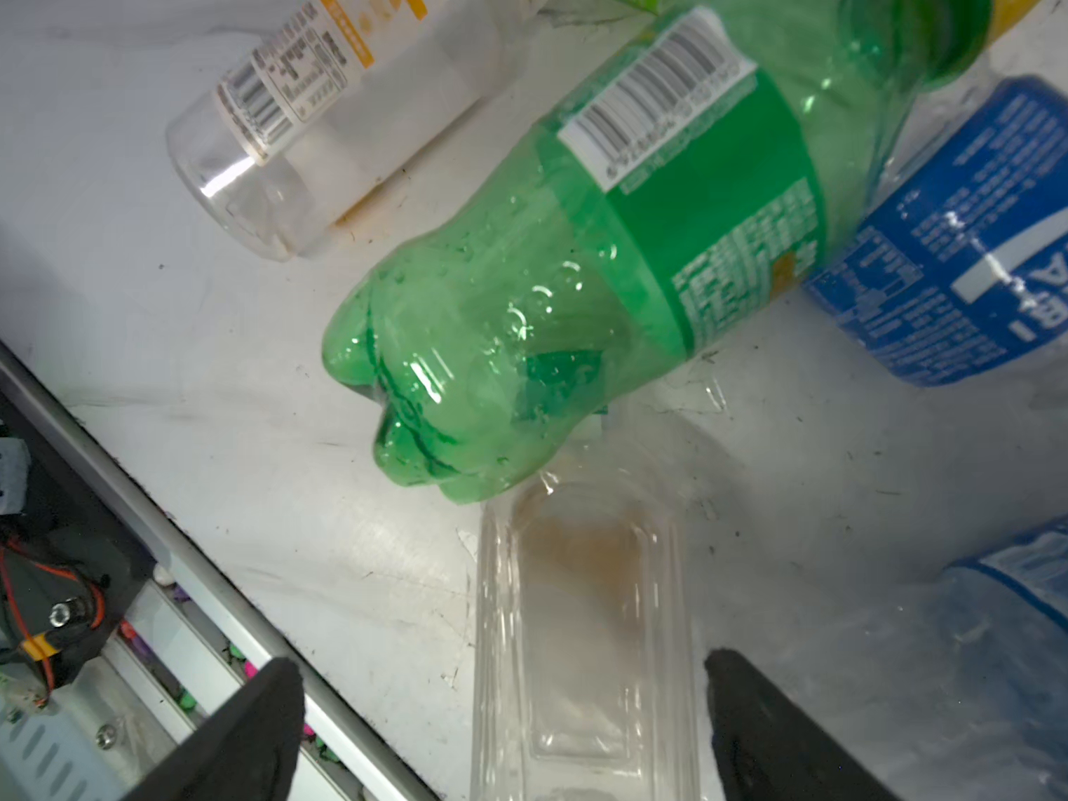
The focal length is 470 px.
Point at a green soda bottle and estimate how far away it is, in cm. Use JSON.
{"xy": [686, 185], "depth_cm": 8.2}
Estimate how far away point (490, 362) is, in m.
0.096
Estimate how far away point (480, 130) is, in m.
0.203
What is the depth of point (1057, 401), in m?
0.151
